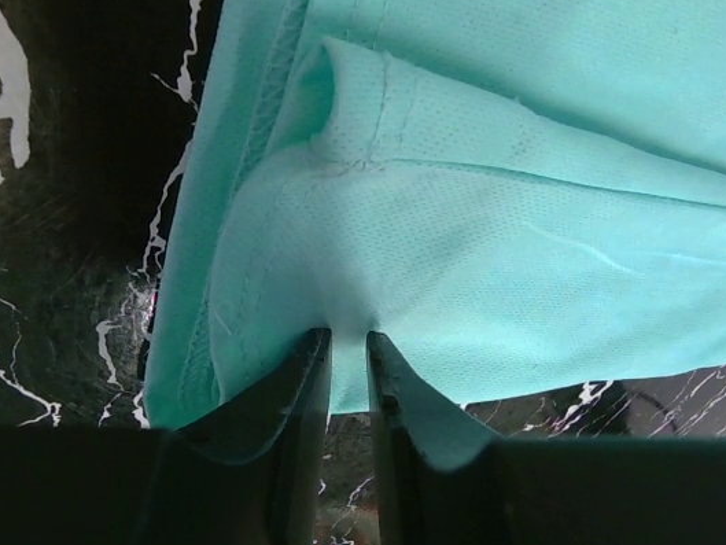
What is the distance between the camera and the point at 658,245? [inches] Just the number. 7.3
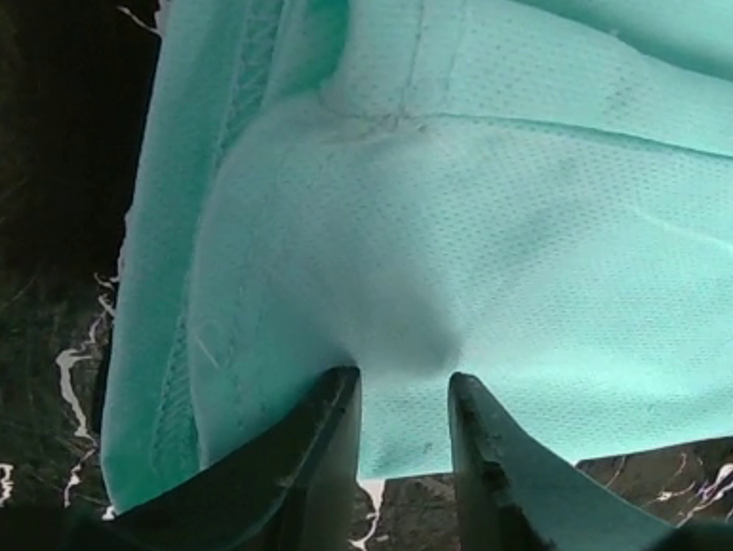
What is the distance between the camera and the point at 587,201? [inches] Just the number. 5.5
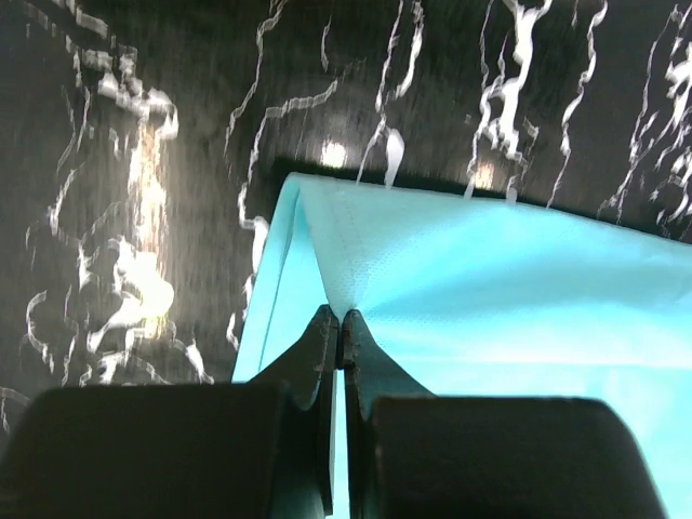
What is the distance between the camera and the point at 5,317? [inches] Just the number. 7.3
